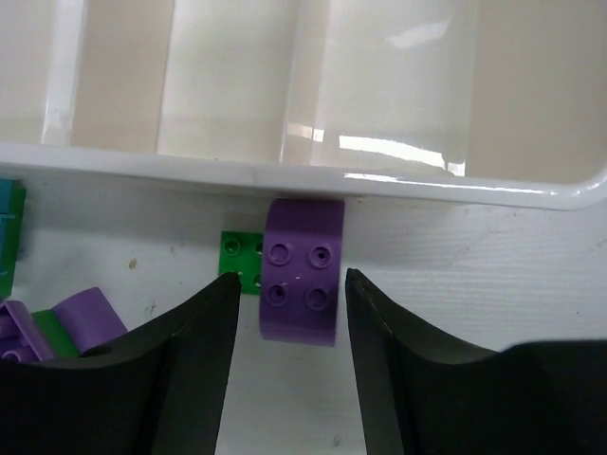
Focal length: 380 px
**Question:** Determine whether the gripper fingers lie to the left or right of the green lego seen at (241, 246) in image coordinates.
A: right B: left
**Answer:** A

**Question:** How do I get the green lego seen at (241, 246) to the location of the purple brick seen at (302, 236)? Answer in camera directions: left/right, up/down, forward/back.
A: right by 3.2 centimetres / up by 0.6 centimetres / back by 4.6 centimetres B: left by 3.2 centimetres / up by 0.6 centimetres / back by 4.6 centimetres
**Answer:** A

